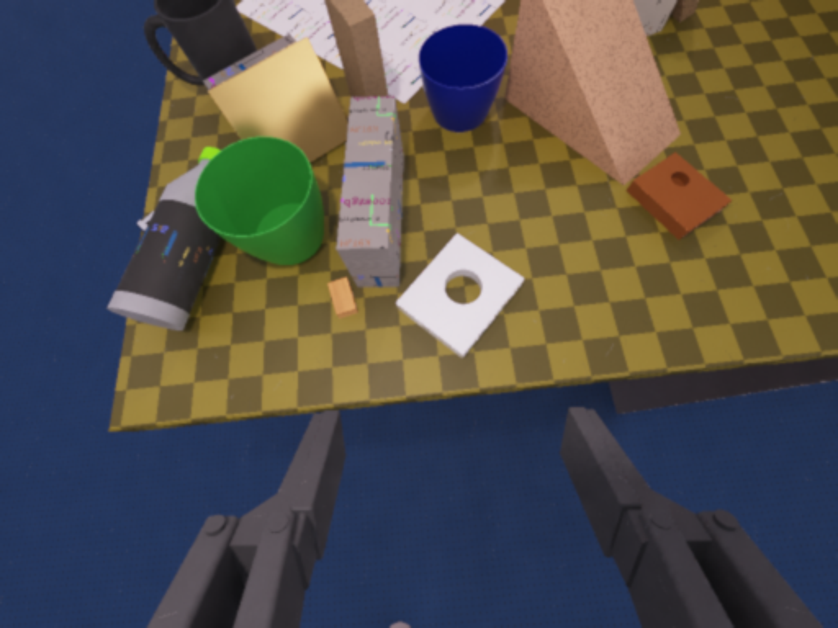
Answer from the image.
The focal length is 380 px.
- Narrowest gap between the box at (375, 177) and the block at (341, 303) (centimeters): 0.6
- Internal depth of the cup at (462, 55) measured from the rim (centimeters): 6.3
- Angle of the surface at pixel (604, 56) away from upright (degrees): 53
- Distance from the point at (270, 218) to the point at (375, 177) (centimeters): 14.4
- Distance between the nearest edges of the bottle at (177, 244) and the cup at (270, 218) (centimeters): 1.4
